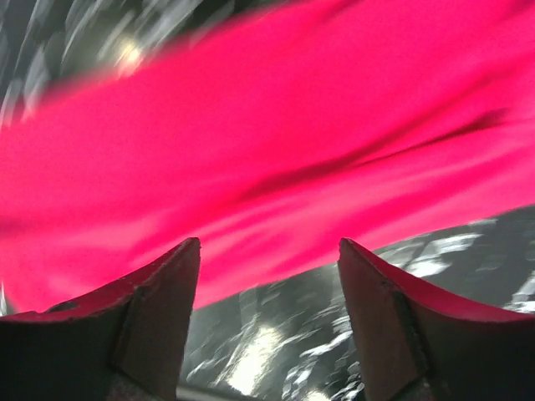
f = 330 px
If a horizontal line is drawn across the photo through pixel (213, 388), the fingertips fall above it.
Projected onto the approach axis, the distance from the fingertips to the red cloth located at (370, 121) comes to 10.9 centimetres.
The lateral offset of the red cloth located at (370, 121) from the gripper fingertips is 7.2 centimetres right.
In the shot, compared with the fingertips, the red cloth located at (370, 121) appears higher.
